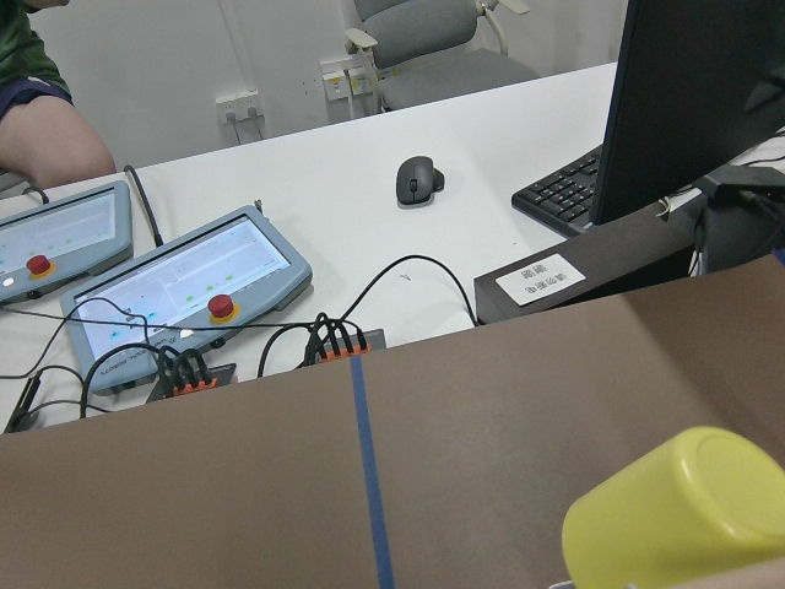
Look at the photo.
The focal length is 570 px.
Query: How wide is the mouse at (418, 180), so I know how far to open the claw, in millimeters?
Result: Approximately 77 millimeters.
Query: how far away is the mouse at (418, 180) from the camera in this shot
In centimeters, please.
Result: Approximately 85.3 centimeters.
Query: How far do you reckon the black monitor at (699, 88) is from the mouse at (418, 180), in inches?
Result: Approximately 16.9 inches.
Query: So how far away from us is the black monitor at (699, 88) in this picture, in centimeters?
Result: Approximately 49.1 centimeters.
